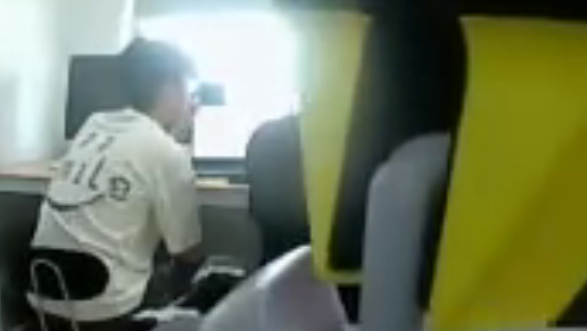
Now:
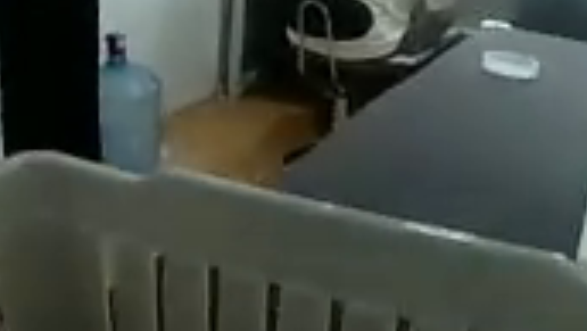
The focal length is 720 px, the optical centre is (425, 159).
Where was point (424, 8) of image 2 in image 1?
[166, 251]
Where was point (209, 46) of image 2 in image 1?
out of view
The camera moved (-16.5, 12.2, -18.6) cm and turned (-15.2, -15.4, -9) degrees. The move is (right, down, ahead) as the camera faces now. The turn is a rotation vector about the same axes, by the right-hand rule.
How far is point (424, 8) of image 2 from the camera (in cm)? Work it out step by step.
Same point in image 1: (166, 251)
Lens distortion: too large to triangulate
Depth ≈ 202.0 cm
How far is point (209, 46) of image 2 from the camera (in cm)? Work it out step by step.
Same point in image 1: out of view, so can't triangulate
Depth ≈ 267.5 cm
